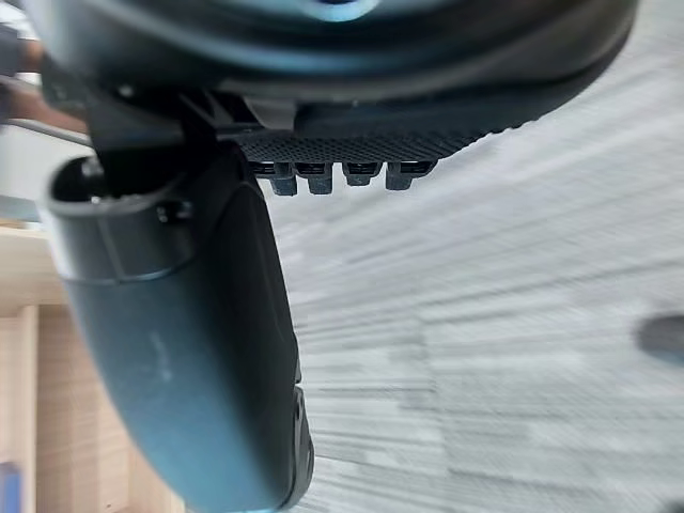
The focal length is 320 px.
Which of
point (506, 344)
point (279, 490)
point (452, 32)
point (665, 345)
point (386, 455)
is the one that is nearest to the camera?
point (452, 32)

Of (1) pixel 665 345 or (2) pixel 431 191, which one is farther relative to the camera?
(2) pixel 431 191

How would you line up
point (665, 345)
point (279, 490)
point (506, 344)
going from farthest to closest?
point (506, 344), point (665, 345), point (279, 490)

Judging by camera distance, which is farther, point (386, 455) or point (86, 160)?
point (386, 455)

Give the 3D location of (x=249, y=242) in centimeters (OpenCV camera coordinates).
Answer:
(-1.8, -0.3, 5.8)

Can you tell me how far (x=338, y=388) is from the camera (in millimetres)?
827

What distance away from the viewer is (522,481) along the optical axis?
54.4 cm

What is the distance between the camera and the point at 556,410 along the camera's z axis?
0.521 metres

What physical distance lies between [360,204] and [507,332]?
1.465 feet

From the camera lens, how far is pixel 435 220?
68.4cm

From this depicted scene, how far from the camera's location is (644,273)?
463 mm

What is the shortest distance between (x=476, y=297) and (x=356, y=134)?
2.018 feet

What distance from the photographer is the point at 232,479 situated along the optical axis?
0.064m

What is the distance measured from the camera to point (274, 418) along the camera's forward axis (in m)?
0.067

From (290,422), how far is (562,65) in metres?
0.084

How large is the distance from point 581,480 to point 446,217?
490 millimetres

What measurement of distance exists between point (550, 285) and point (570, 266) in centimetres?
4.2

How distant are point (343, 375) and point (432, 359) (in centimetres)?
25.5

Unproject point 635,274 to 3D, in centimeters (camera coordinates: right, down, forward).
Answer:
(42.1, 2.1, 47.0)

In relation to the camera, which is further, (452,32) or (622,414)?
(622,414)

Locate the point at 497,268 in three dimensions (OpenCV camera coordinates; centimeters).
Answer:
(27.5, 1.7, 59.5)

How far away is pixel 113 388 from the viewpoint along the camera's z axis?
5.4cm

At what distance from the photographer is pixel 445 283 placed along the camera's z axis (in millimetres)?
660
